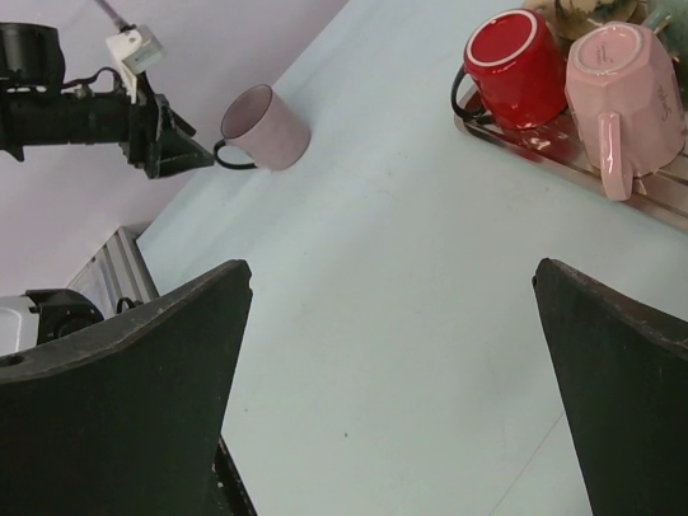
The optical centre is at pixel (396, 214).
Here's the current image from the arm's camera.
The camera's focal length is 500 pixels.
### Starting at the gripper's fingertips, how far do you go along each camera axis (x right, y down, z forward) to get to the pink handle? Answer in meters as x, y, z.
(0.168, -0.049, 0.225)

### From the spot where the gripper fingertips meet, where is the red mug? I want three numbers in meters, along the camera axes x right, y down, z forward.
(0.106, -0.156, 0.294)

